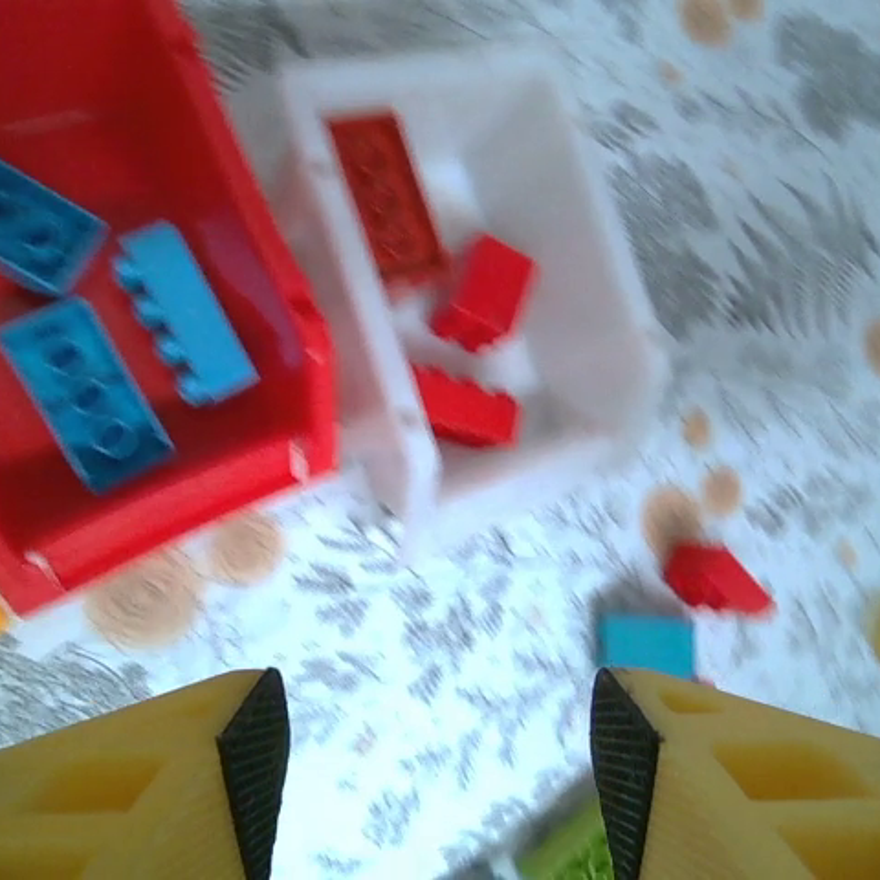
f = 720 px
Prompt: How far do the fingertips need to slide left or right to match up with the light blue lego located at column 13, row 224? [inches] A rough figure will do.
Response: left: 6 in

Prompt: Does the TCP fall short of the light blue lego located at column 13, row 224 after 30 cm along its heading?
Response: nope

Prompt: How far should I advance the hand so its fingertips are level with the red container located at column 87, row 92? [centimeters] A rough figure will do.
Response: 22 cm

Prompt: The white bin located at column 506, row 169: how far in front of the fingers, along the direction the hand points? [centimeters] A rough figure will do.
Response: 27 cm

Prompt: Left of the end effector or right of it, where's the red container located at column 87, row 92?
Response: left

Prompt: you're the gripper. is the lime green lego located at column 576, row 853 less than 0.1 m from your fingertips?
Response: nope

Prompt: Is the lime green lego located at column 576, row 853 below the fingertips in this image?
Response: yep

